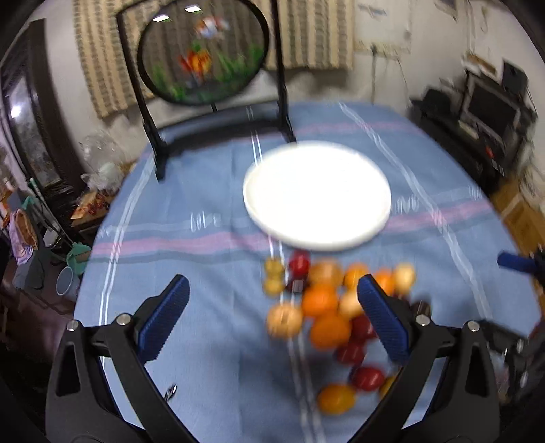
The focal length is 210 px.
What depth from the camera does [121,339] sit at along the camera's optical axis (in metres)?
0.05

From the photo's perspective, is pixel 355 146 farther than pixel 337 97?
No

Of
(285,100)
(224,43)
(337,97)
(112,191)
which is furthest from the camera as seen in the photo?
(337,97)

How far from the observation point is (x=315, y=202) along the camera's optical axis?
0.36m

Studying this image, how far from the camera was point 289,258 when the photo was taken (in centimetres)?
29.5

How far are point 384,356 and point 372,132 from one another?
0.53m

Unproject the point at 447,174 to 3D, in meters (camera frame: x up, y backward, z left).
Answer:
(0.100, -0.371, -0.427)

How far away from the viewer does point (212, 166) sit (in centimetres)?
46.0

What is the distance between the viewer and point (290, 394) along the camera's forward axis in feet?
0.56

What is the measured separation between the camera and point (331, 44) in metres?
0.73

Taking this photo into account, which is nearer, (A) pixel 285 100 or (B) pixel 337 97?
(A) pixel 285 100

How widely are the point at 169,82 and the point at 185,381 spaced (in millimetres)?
555

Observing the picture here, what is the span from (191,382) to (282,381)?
0.371 feet

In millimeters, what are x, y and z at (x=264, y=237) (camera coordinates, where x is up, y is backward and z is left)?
(-33, -324, 13)

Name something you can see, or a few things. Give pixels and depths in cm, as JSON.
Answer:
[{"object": "blue cloth", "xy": [191, 273], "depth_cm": 28.6}, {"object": "empty white plate", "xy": [317, 196], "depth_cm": 36.6}, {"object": "fruits", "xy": [327, 300], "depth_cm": 21.8}]

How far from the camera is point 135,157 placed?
1149 millimetres

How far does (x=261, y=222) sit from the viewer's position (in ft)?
0.99

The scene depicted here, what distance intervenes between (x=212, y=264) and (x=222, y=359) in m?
0.14
